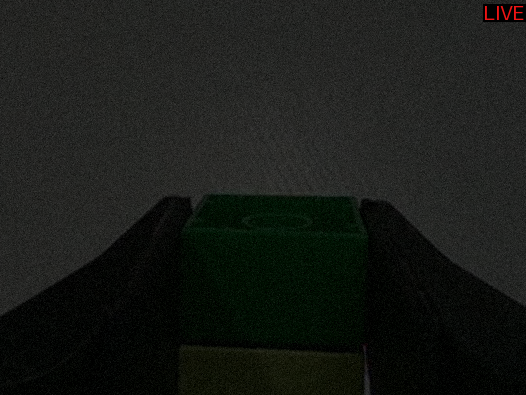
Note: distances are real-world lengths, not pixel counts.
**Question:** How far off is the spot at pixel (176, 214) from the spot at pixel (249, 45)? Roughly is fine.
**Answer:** 28 centimetres.

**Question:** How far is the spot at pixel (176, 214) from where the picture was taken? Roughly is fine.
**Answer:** 14 centimetres.

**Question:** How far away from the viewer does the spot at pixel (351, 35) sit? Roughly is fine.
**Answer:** 41 centimetres.

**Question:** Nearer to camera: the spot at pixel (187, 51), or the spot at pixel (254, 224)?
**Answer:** The spot at pixel (254, 224).

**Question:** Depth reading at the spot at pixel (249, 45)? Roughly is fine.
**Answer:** 41 centimetres.

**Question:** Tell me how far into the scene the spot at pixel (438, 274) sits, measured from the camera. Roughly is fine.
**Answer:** 10 centimetres.

